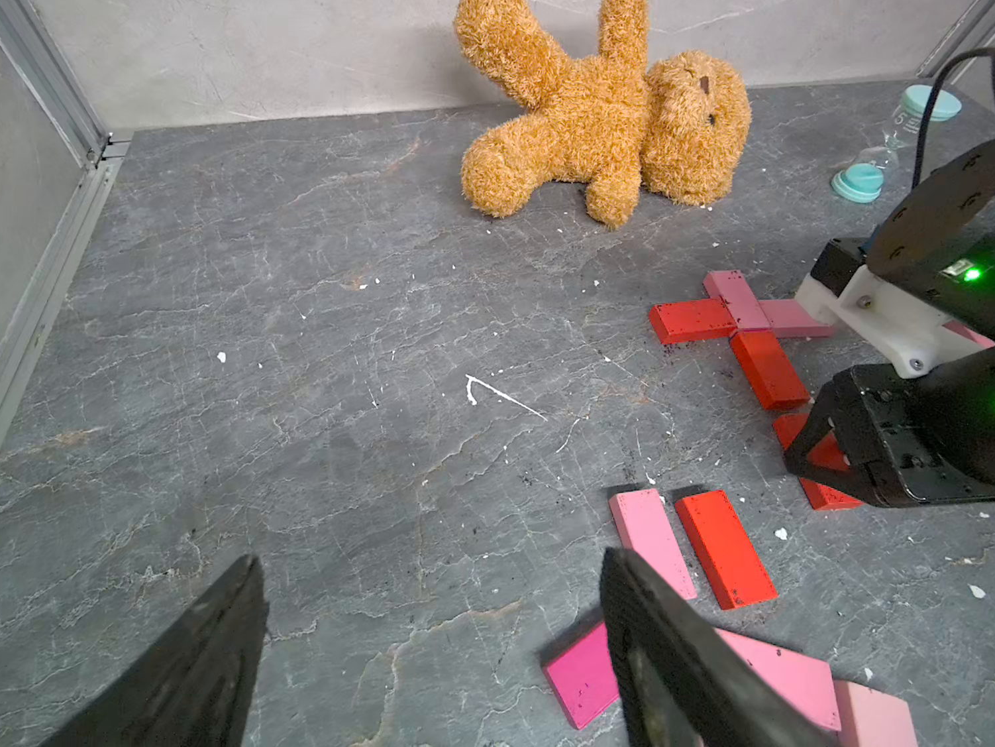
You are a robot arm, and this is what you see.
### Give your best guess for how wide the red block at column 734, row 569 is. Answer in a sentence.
The estimated width of the red block at column 734, row 569 is 3.3 centimetres.

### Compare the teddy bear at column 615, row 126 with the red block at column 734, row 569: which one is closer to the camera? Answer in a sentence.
Measured from the camera, the closer of the teddy bear at column 615, row 126 and the red block at column 734, row 569 is the red block.

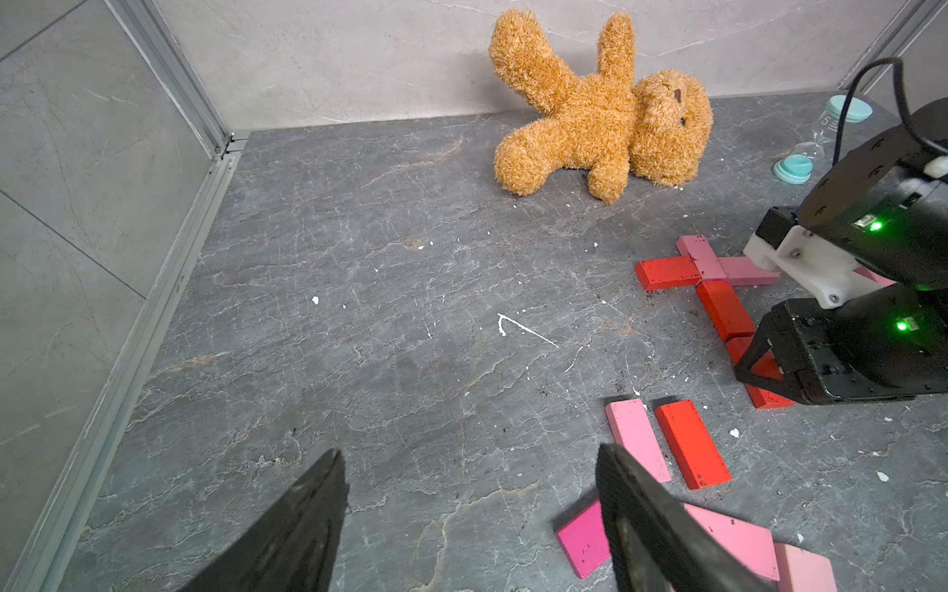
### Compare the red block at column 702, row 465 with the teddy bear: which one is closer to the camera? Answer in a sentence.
Measured from the camera, the closer of the red block at column 702, row 465 and the teddy bear is the red block.

